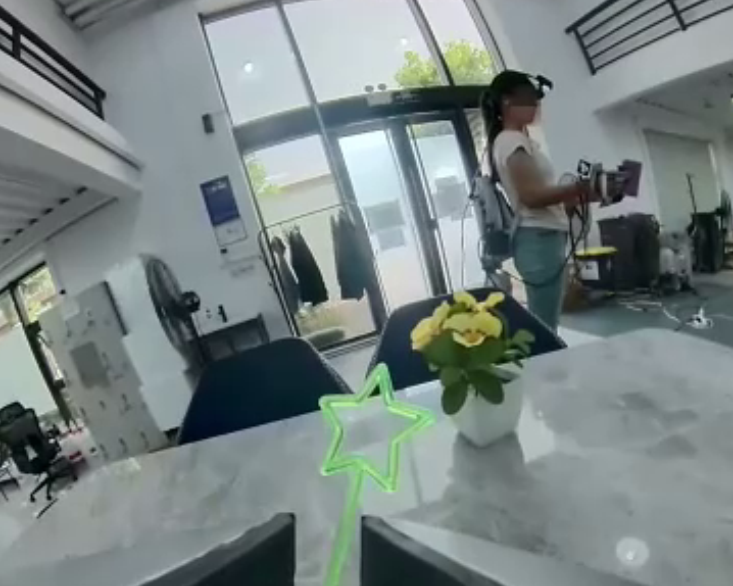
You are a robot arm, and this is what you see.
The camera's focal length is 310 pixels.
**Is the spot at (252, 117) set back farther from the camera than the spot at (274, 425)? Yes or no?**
yes

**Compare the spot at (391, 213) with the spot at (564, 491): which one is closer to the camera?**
the spot at (564, 491)

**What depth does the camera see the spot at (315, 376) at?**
0.65 metres

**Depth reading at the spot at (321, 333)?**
3.41 metres

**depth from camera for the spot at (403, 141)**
3.46 metres

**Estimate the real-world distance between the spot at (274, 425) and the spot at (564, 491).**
0.40 metres

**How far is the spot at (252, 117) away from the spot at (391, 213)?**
1.81 metres

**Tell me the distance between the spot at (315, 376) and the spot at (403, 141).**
3.43 metres

